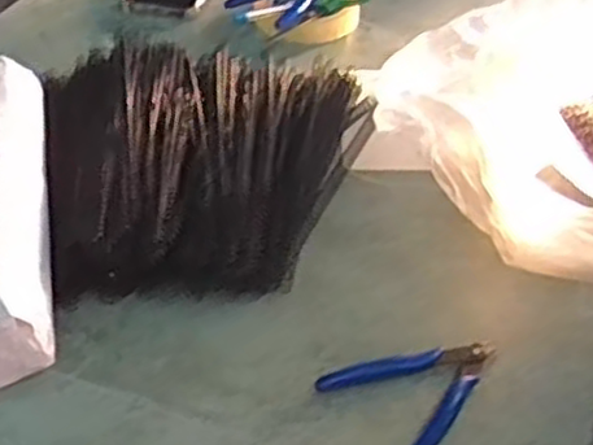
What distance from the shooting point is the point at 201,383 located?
585 mm

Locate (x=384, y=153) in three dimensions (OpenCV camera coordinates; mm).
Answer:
(73, -56, 737)

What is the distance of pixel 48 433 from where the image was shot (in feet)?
1.826

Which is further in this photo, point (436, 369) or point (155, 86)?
point (155, 86)

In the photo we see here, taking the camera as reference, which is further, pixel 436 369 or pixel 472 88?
pixel 472 88

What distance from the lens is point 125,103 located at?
740 mm

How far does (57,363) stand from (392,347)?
0.225 m

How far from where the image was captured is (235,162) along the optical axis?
69.8cm

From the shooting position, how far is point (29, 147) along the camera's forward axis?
0.700 m

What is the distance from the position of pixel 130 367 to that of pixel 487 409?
0.238 metres

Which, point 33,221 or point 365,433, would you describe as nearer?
point 365,433

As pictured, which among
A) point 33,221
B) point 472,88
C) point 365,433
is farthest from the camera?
point 472,88

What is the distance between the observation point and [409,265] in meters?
0.665

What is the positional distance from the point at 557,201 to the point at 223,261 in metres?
0.233

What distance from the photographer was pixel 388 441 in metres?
0.562

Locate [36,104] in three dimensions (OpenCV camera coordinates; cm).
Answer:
(-21.2, -9.7, 75.3)

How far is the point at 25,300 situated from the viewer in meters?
0.569

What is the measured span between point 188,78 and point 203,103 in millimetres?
34

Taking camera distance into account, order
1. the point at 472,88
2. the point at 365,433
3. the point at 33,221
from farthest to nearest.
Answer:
the point at 472,88
the point at 33,221
the point at 365,433

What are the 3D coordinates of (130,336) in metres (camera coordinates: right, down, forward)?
(-0.111, 0.077, 0.613)

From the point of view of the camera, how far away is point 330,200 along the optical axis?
72.9 centimetres

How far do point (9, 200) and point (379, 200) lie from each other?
280 millimetres

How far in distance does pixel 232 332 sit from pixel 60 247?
5.35 inches
